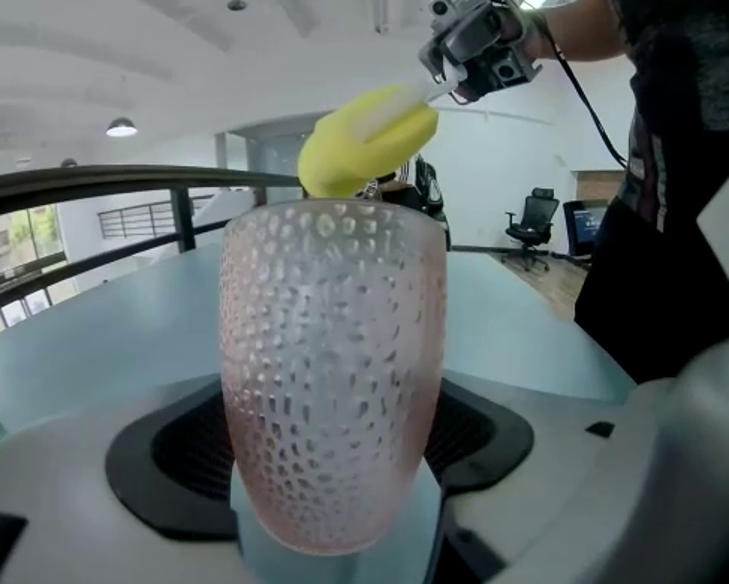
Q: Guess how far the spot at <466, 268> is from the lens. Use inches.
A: 17.6 inches
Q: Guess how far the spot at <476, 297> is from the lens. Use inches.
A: 13.0 inches
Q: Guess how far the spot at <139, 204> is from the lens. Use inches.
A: 133.2 inches
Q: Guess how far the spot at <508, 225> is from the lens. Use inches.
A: 136.2 inches
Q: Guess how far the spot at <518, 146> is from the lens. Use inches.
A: 112.7 inches
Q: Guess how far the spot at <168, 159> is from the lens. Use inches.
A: 117.8 inches
